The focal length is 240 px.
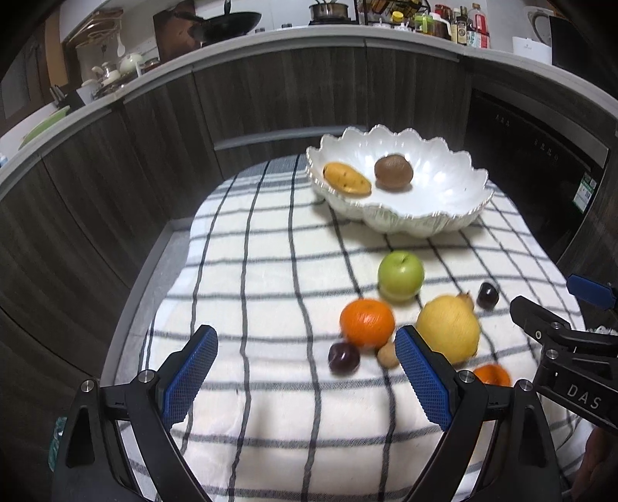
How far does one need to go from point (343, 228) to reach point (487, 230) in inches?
9.15

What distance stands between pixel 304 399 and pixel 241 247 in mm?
206

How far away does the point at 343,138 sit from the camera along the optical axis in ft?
1.28

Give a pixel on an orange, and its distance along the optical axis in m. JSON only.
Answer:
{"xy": [367, 323], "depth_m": 0.182}

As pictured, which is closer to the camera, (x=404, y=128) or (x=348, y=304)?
(x=348, y=304)

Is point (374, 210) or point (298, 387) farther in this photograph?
point (374, 210)

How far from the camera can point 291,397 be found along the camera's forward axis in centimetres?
17.7

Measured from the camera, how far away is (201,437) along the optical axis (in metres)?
0.15

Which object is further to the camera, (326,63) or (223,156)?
(223,156)

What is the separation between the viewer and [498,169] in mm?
538

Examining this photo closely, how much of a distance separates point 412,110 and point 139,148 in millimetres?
1114

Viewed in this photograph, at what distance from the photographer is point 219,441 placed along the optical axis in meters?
0.15

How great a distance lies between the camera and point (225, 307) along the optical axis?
246mm

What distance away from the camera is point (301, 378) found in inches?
7.43

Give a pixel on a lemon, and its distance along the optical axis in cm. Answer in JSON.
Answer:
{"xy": [448, 328], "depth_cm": 15.5}

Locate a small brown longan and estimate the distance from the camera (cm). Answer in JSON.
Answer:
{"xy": [387, 355], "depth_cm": 17.8}

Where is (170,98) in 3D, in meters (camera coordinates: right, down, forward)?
(-0.505, -0.612, 0.614)

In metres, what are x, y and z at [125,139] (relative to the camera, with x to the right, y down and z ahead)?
(-0.761, -0.517, 0.679)

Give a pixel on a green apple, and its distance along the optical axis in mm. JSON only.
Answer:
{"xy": [401, 275], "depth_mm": 208}

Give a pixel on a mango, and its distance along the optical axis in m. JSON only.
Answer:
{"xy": [347, 178], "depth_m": 0.323}

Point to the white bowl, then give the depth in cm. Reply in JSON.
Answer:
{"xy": [444, 182], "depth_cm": 34.6}

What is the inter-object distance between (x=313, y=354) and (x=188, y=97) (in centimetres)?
91.7

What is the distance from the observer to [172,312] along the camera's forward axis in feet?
0.81
